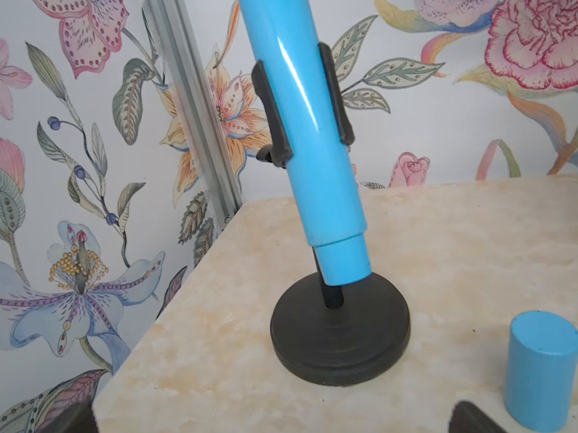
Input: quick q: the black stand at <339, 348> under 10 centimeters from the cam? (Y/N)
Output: N
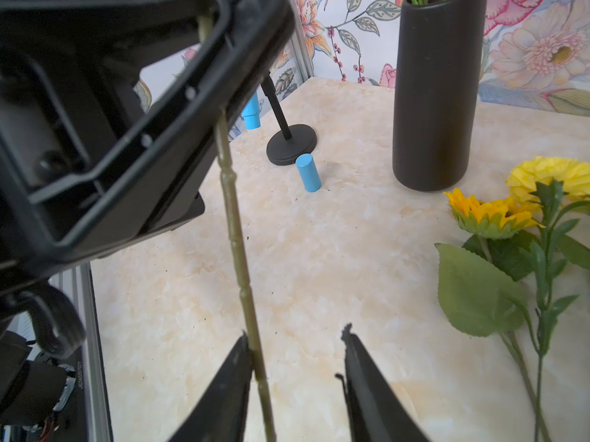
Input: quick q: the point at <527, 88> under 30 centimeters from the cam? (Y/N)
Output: N
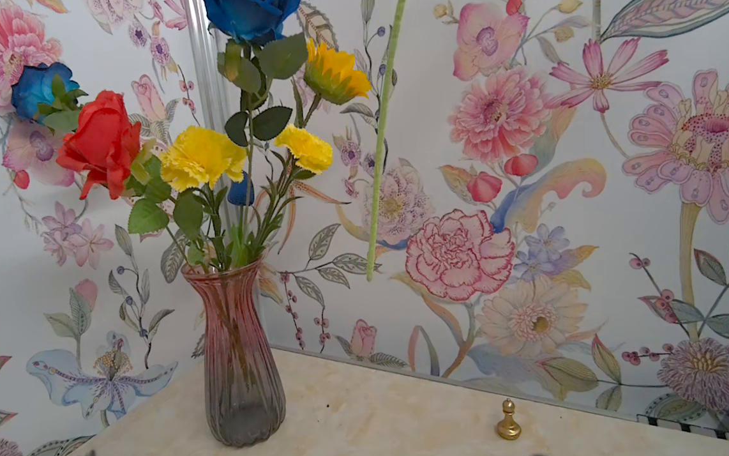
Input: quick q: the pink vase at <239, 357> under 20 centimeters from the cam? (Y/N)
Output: N
